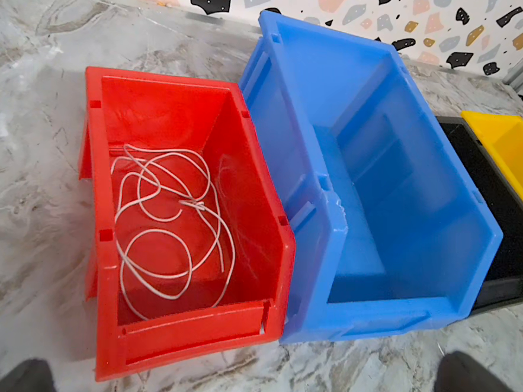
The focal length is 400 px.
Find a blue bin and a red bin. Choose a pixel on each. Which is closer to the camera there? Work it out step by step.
Blue bin: pixel (395, 227), depth ≈ 36.6 cm
Red bin: pixel (146, 111), depth ≈ 31.3 cm
Depths: 31.3 < 36.6
Closer to the camera: red bin
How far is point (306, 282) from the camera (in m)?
0.247
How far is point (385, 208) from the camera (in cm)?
38.0
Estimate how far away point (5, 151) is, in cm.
30.0
